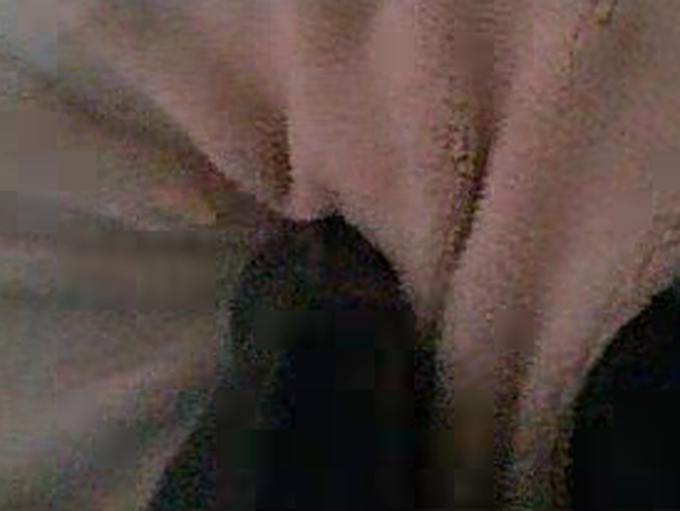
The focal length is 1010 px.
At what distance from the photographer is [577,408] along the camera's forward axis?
65mm

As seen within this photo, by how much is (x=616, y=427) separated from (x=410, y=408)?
13mm

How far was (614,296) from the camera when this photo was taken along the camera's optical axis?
0.066 meters

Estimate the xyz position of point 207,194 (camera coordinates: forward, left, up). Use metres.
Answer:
(0.094, 0.012, 0.006)

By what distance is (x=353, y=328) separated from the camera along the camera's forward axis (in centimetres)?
6.8

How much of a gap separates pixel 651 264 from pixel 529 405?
0.013 meters

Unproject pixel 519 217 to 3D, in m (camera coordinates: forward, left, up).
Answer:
(0.070, -0.013, 0.003)

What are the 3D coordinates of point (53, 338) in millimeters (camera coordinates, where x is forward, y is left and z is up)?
(96, 27, -8)

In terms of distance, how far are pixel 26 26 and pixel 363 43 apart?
0.035 meters

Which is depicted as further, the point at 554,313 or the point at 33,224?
the point at 33,224

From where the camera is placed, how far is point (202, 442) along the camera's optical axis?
0.213 feet

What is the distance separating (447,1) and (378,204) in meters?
0.016

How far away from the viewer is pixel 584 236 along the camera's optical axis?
2.69 inches

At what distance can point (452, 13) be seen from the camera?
75 mm

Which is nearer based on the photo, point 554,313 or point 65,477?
point 554,313

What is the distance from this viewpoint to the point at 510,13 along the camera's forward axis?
75mm

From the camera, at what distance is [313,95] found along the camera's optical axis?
0.265 feet

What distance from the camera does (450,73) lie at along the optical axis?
0.075 meters
